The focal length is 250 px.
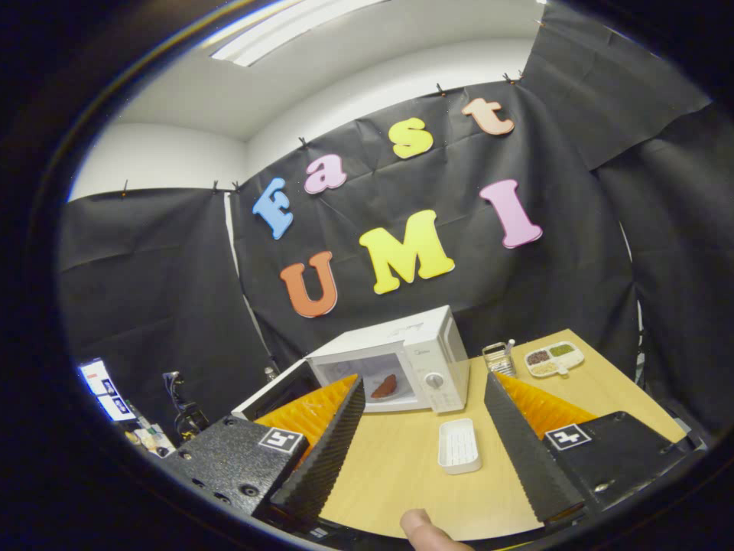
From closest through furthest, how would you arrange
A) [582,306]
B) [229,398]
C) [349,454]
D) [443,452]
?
[443,452], [349,454], [582,306], [229,398]

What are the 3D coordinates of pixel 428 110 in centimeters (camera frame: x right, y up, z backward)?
(24.4, 90.7, -90.7)

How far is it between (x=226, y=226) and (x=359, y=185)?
862 mm

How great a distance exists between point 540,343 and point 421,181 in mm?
850

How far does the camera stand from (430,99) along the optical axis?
89.7cm

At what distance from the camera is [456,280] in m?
0.890

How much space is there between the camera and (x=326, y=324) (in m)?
1.102

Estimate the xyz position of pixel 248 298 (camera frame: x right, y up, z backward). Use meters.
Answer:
(-0.641, -0.130, -1.210)

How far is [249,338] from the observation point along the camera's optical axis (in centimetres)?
116.2

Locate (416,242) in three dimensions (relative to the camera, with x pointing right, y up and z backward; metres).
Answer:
(0.195, 0.149, -0.965)

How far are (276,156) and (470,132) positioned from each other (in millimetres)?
1390

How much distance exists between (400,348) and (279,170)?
1.242 m

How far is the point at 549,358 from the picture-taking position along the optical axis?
514 mm

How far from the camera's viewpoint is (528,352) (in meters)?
0.633

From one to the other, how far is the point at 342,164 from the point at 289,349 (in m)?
1.068

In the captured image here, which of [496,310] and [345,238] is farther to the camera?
[345,238]

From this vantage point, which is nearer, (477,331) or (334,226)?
(477,331)

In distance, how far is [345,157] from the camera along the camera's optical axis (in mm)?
1092

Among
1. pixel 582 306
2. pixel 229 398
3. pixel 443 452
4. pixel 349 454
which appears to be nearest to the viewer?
pixel 443 452

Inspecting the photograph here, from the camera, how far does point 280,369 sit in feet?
3.750

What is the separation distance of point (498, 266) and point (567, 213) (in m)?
0.381

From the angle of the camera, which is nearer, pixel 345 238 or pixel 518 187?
pixel 518 187

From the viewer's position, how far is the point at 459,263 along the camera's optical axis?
0.886m
